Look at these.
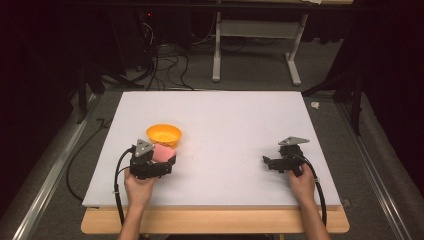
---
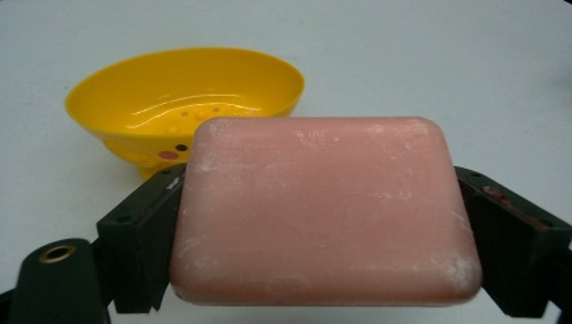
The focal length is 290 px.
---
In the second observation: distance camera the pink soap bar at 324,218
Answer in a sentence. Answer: It's about 7.2 cm away.
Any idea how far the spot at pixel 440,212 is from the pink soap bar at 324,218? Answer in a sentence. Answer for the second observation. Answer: That's roughly 2.9 cm.
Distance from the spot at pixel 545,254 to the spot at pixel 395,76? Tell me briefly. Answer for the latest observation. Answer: Somewhere around 24.7 cm.
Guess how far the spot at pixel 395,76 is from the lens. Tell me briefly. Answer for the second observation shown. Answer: 28.1 cm, roughly.
